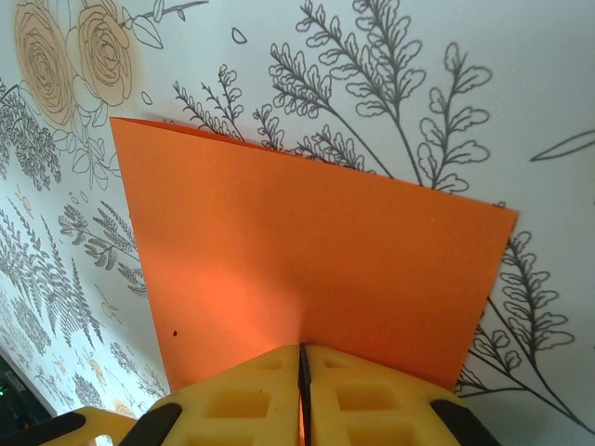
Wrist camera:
depth offset the orange sheet at x=307, y=251 relative to the table at x=521, y=74: 3 cm
range to the spot at pixel x=119, y=185: 12 cm
the spot at pixel x=250, y=111 depth value: 8 cm
depth at the spot at pixel x=30, y=396: 40 cm
nearer the camera, the spot at pixel x=151, y=353 or the spot at pixel x=294, y=120: The spot at pixel x=294, y=120
spatial distance the orange sheet at x=307, y=251 to the table at x=521, y=74: 5 cm
the spot at pixel x=102, y=399 depth estimate: 23 cm
